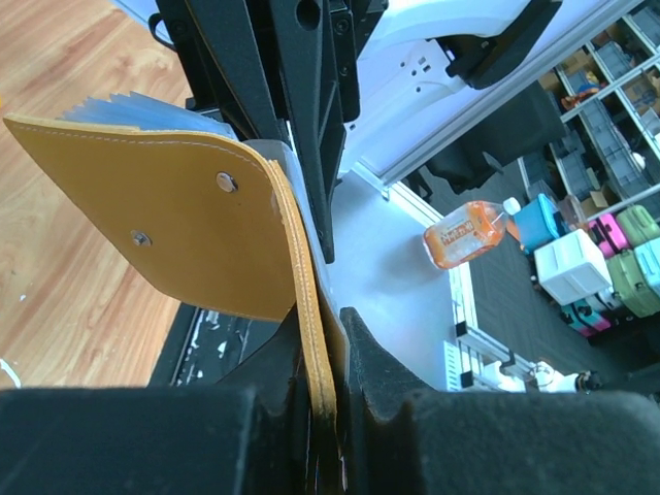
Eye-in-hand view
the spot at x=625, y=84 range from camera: 4.64 meters.
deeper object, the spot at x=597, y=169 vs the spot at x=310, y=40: The spot at x=597, y=169.
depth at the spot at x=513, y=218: 4.39 meters.
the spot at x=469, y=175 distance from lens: 2.47 meters.
